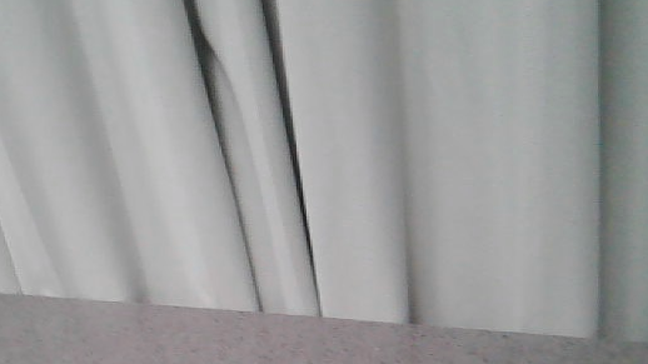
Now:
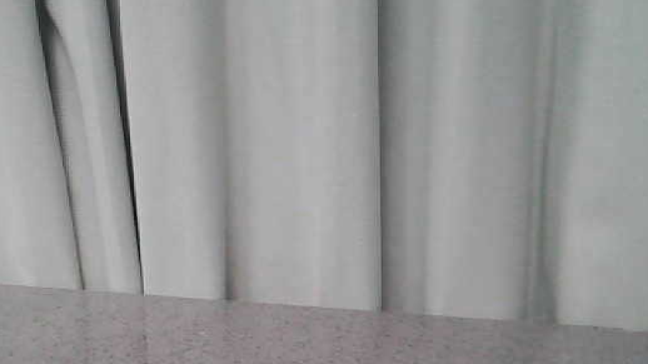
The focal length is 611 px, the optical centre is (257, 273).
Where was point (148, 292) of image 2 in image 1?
[326, 314]
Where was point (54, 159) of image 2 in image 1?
[222, 185]
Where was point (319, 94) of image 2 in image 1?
[519, 98]
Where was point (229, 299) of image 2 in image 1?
[414, 323]
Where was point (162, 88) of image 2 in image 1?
[330, 108]
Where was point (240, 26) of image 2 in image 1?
[417, 25]
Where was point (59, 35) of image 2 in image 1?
[217, 60]
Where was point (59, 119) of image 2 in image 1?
[224, 144]
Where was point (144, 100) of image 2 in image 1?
[311, 123]
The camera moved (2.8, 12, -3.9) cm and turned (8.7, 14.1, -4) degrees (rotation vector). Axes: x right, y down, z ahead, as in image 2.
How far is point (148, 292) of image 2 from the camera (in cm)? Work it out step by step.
Same point in image 1: (326, 314)
Lens distortion: small
With the camera's turn undone = (326, 314) rotated by (-8.7, -14.1, 4) degrees = (168, 409)
Parallax in y = 409 − 292 = 117 px
Pixels from centre = 409 − 273 = 136 px
Depth = (focal length × move down − pixels from centre × move ahead) / parallax = (611 × 12 − 136 × (-3.9)) / 117 = (7332 − (-530.4)) / 117 = 7862.4 / 117 = 67.2 cm
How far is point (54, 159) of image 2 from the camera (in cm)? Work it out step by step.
Same point in image 1: (222, 185)
Lens distortion: small
With the camera's turn undone = (222, 185) rotated by (-8.7, -14.1, 4) degrees = (70, 269)
Parallax in y = 269 − 159 = 110 px
Pixels from centre = 269 − 273 = -4 px
Depth = (focal length × move down − pixels from centre × move ahead) / parallax = (611 × 12 − (-4) × (-3.9)) / 110 = (7332 − 15.6) / 110 = 7316.4 / 110 = 66.5 cm
